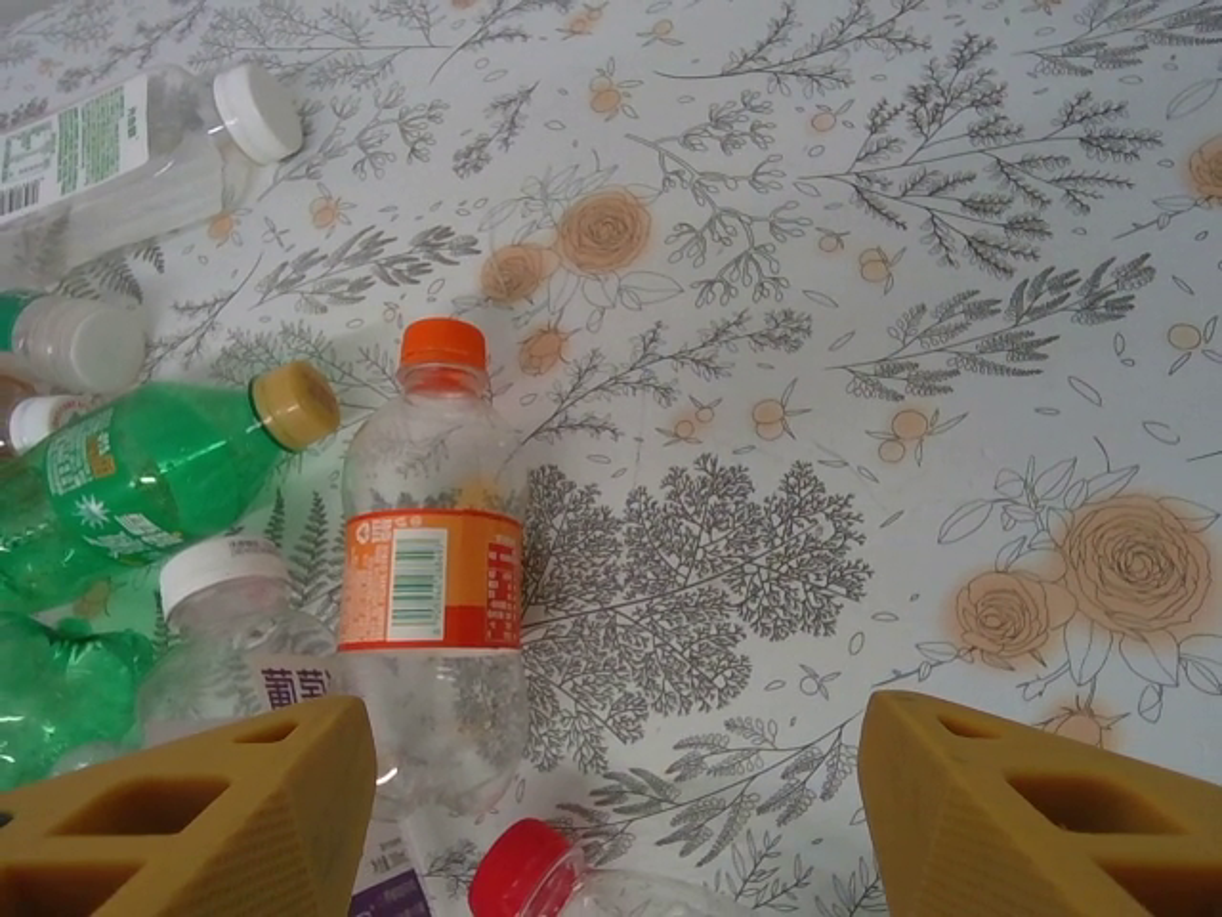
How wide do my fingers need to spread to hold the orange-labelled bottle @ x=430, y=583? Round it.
2in
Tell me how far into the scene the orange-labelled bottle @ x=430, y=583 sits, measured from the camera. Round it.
9in
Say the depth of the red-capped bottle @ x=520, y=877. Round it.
8in
